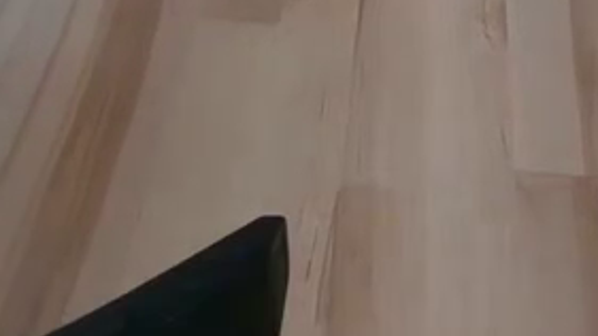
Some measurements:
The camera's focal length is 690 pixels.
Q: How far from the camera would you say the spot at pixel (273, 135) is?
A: 14.7 inches
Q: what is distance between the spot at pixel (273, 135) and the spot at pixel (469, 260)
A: 4.8 inches
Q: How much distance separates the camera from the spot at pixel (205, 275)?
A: 3.4 inches
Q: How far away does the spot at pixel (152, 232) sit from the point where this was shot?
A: 13.6 inches
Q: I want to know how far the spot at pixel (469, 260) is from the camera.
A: 13.1 inches
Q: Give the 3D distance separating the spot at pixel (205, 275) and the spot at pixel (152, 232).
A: 10.5 inches
